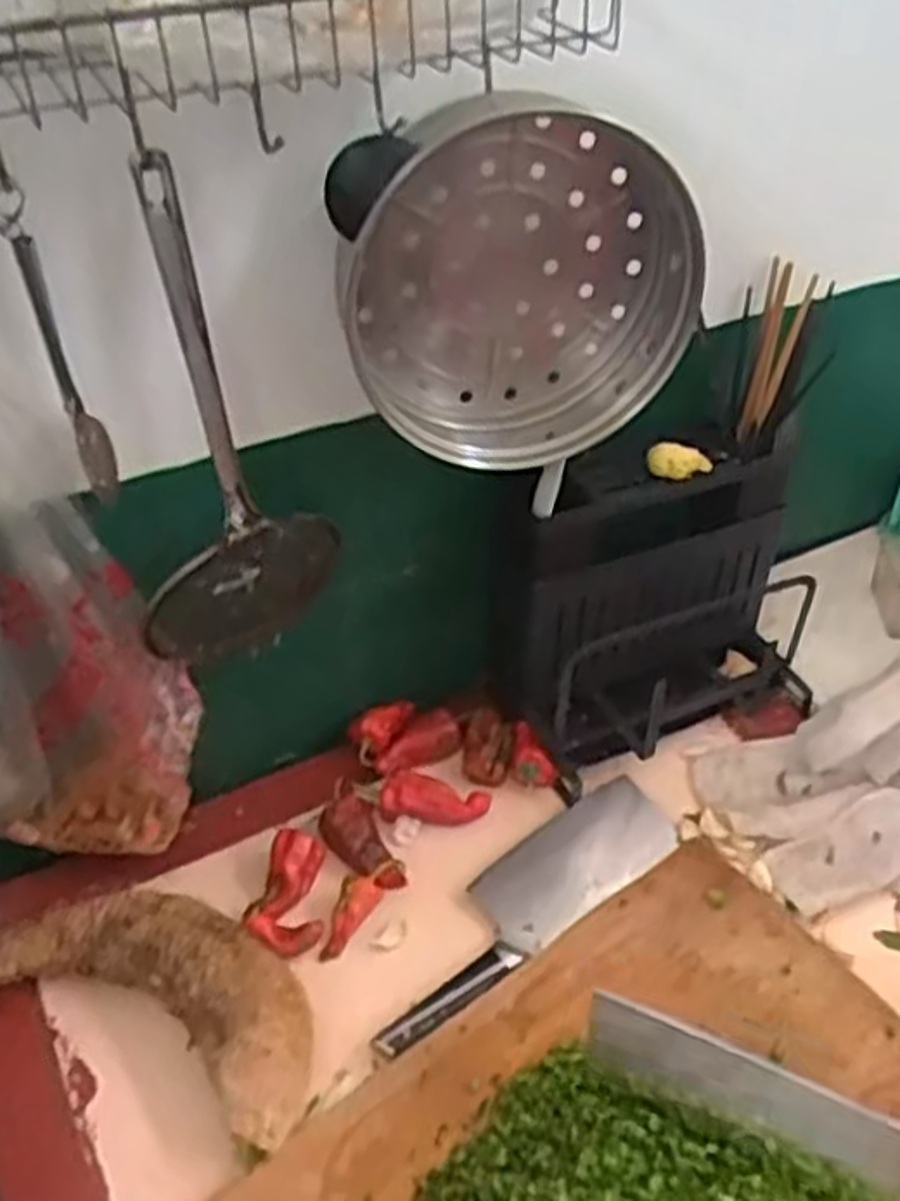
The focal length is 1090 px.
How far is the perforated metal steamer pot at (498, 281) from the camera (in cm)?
73.2
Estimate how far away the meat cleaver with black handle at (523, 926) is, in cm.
85.0
